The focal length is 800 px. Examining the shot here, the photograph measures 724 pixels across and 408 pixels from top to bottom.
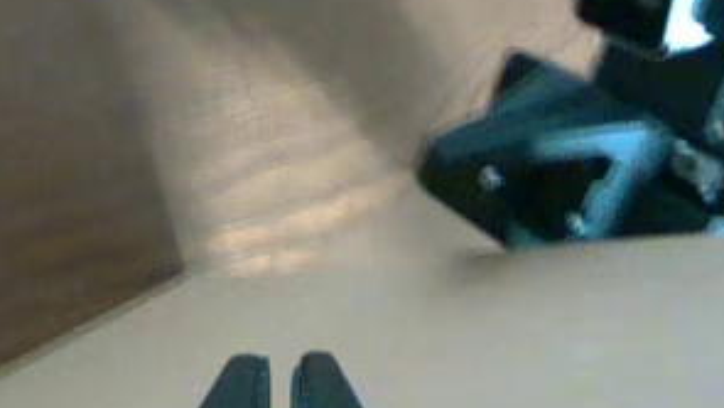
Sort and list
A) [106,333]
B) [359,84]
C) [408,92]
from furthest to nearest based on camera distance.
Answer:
1. [408,92]
2. [359,84]
3. [106,333]

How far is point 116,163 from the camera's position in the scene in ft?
1.05

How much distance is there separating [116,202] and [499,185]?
0.501 ft

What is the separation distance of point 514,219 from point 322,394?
203 millimetres

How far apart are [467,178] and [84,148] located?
5.98 inches

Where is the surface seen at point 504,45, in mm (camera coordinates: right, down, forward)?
(128, -145, 731)

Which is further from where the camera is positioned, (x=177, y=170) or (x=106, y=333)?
(x=177, y=170)

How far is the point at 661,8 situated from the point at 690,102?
37 mm

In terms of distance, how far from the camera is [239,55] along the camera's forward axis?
1.303 ft

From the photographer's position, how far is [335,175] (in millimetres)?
465

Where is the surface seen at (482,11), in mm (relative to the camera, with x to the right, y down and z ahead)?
(103, -167, 692)

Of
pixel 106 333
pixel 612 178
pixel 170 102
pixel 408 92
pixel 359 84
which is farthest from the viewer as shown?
pixel 408 92

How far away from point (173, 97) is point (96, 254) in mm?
83

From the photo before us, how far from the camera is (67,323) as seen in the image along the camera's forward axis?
0.29 meters

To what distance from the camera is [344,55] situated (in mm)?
487

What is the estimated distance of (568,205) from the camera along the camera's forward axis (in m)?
0.28

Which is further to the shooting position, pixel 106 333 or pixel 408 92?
pixel 408 92

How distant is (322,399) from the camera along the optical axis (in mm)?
81

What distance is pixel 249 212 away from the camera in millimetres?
393

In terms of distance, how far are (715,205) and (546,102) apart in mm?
64

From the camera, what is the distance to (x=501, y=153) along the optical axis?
10.11 inches

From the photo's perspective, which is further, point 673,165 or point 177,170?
point 177,170

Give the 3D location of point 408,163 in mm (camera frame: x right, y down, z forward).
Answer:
(30, -28, 544)
